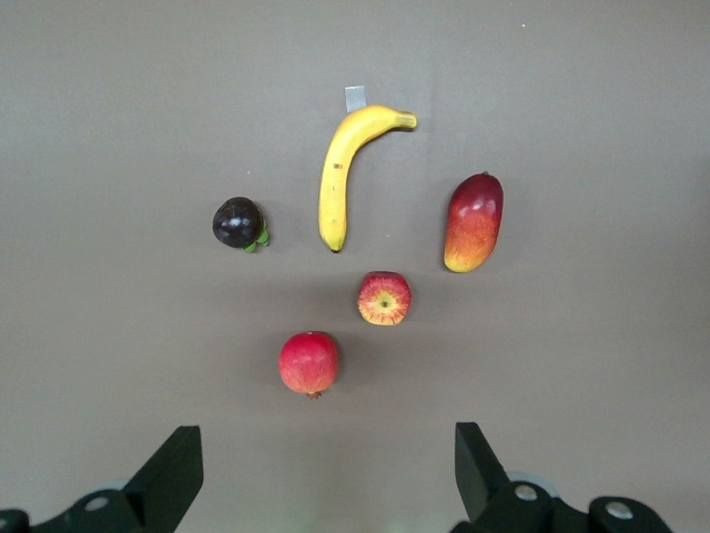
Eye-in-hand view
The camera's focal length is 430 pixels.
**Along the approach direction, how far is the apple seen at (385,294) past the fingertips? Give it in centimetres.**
That'd be 35.2cm.

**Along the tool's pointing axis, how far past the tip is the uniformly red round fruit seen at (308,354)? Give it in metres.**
Approx. 0.360m.

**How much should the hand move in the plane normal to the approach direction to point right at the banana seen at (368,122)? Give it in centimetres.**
Go 2.2cm to the right and 20.5cm up.

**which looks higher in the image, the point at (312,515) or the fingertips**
The fingertips are higher in the image.

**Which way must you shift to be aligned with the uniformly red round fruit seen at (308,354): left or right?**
Left, judging by the image.

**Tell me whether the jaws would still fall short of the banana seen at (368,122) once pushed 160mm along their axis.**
Yes.

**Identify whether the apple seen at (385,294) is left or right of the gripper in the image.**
It's right for the apple seen at (385,294).

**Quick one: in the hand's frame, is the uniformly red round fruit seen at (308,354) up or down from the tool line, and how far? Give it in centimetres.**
Move the gripper 7.2cm down.

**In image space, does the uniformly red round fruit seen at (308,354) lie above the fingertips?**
Yes.

